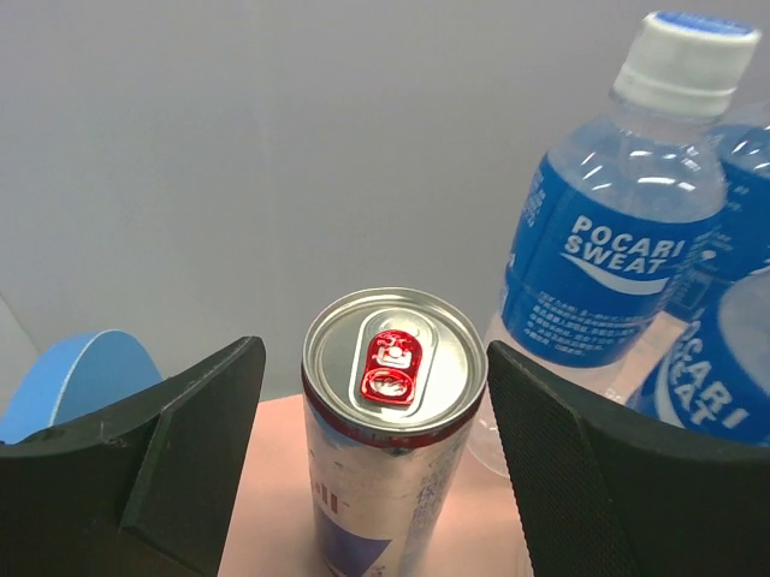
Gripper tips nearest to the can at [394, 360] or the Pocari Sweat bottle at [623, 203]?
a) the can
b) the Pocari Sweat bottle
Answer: a
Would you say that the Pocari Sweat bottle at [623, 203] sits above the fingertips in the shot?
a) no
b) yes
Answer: b
